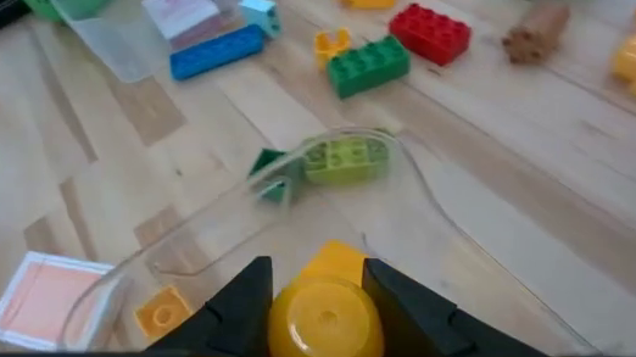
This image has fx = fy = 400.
1. For someone standing behind the camera and facing the same way, is the green brick at x=374, y=63 to their left or right of the blue brick at x=223, y=50?
Right
2. Does a push to the right in the image carry the green brick at x=374, y=63 away from or toward the blue brick at x=223, y=50?
Away from
